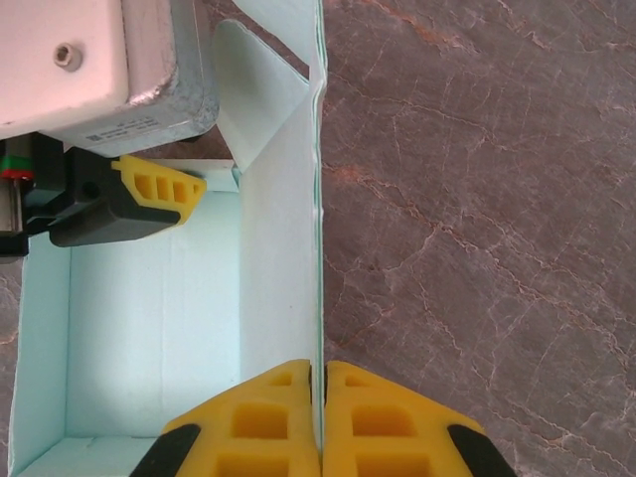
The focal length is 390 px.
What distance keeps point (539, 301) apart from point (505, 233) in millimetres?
44

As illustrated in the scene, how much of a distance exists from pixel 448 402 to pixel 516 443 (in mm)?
45

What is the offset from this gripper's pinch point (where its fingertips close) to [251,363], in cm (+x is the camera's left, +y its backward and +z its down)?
(3.6, -10.2, 2.9)

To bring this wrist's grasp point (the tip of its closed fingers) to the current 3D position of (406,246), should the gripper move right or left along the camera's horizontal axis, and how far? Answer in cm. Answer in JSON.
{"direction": "right", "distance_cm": 5.0}

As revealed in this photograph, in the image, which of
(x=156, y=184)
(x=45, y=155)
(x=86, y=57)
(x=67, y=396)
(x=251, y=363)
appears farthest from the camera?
(x=67, y=396)

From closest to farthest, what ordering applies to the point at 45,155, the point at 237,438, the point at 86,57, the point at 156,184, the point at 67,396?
the point at 237,438 < the point at 86,57 < the point at 45,155 < the point at 156,184 < the point at 67,396

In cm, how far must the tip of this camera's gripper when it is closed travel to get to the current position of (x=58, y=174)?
10.5

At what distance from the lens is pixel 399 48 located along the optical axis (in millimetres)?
237

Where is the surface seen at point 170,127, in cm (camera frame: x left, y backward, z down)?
(4.1, -10.5, -2.9)

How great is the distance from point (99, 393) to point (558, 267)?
27.5 centimetres

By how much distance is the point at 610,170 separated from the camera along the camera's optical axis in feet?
0.749

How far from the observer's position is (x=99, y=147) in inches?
4.46

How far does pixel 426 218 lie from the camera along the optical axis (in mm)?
231

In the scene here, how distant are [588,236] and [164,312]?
252 millimetres

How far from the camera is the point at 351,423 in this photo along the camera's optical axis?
0.065m

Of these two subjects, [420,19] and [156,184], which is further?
[420,19]

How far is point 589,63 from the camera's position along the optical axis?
0.762ft

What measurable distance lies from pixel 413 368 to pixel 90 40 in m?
0.214

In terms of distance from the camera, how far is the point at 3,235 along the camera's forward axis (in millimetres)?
118

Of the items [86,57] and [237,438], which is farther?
[86,57]

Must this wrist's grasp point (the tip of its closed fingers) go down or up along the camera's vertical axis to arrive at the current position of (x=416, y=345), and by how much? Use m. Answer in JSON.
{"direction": "down", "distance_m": 0.029}

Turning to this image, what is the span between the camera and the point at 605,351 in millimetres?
223

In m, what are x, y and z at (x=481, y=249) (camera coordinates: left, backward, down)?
(-0.094, -0.229, 0.009)

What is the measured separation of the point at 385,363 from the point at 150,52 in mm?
198

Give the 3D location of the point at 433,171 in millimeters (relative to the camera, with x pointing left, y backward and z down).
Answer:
(-67, -232, -38)

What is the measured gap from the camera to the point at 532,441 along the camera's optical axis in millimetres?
222

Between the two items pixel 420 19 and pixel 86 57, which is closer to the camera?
pixel 86 57
